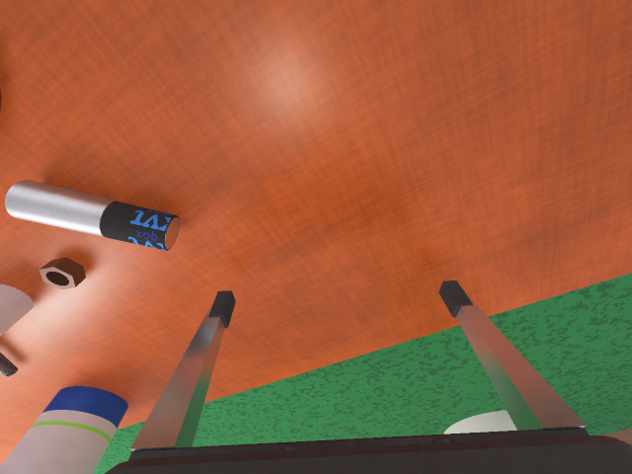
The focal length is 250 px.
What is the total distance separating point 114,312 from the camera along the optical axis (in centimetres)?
13.5

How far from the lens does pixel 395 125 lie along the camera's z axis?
84mm

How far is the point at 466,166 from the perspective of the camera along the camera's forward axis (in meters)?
0.092

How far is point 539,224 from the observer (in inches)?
4.23

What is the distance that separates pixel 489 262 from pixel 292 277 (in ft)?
0.309

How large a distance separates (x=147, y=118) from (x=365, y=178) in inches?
3.02

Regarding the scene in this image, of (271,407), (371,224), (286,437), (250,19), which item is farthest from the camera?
(286,437)

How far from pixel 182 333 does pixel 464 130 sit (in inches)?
6.70

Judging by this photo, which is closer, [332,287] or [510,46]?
[510,46]

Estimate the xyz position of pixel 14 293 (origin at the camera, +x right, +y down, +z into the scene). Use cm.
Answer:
(-14.8, 2.8, 12.3)

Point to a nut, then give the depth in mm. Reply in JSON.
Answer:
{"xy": [64, 268], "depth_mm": 110}

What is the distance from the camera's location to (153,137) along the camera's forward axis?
3.35 inches

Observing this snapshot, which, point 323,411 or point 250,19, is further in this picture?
point 323,411

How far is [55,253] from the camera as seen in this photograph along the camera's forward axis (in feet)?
0.368

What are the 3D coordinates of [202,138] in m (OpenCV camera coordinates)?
(-0.039, -0.034, 0.086)

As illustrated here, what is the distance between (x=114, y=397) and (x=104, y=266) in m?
0.136

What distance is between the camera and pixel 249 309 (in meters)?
0.136

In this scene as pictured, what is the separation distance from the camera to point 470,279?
125mm

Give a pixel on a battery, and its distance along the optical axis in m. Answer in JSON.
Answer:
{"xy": [92, 214], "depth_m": 0.087}
